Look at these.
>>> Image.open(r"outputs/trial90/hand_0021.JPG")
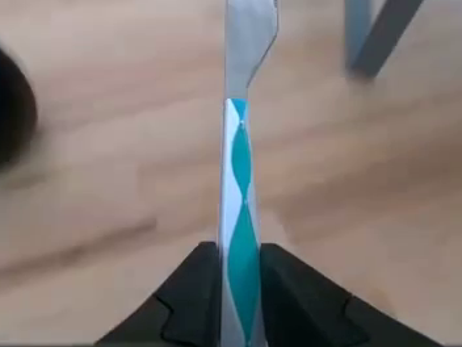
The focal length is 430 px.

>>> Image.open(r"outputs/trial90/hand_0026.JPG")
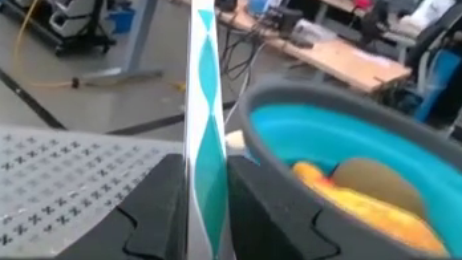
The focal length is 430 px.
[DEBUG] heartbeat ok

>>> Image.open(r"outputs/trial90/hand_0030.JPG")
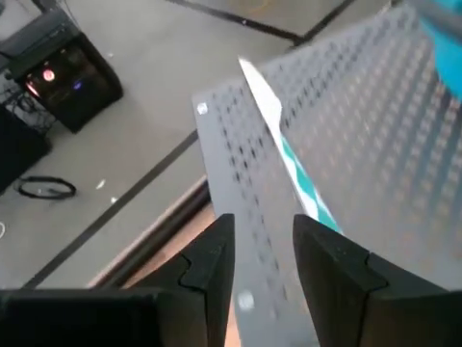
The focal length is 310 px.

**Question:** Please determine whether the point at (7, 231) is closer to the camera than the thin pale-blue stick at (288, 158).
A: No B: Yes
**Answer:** A: No

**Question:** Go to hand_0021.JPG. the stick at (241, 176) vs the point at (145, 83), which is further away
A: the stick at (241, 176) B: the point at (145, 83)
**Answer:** B: the point at (145, 83)

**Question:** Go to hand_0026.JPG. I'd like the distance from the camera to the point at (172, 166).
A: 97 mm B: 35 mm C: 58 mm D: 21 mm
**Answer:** A: 97 mm

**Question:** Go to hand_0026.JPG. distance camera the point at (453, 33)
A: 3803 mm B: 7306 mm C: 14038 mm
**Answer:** A: 3803 mm

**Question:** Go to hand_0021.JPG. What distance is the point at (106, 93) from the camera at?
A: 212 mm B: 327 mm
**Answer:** A: 212 mm

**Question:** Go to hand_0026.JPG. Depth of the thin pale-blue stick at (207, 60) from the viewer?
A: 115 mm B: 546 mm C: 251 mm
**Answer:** A: 115 mm

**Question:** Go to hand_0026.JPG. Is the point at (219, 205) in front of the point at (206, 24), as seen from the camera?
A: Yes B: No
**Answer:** A: Yes

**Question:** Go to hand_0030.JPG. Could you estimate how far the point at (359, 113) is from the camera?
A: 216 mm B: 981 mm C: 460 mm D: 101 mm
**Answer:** A: 216 mm

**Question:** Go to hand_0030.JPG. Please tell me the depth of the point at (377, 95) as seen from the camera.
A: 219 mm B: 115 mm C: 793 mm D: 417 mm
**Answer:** A: 219 mm

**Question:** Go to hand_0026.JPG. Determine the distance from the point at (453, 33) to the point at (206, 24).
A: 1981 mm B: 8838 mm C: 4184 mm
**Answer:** C: 4184 mm

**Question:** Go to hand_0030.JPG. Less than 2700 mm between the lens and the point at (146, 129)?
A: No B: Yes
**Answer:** B: Yes

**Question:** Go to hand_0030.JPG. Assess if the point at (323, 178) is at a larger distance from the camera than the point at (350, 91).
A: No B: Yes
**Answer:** A: No

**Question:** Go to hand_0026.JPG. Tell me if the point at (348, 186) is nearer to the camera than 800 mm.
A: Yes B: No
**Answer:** A: Yes

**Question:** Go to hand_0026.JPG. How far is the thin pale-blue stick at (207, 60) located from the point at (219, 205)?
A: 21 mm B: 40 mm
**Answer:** B: 40 mm

